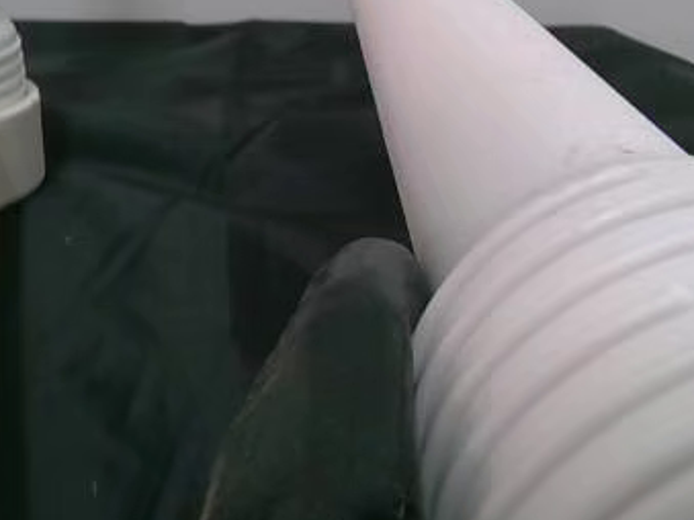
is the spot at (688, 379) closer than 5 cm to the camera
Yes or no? no
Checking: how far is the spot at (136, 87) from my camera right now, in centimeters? Maybe 42.1 cm.
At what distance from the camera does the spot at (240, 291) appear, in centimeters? I'd estimate 28.2 cm.
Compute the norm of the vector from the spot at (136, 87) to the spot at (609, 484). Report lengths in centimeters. About 39.3 cm.
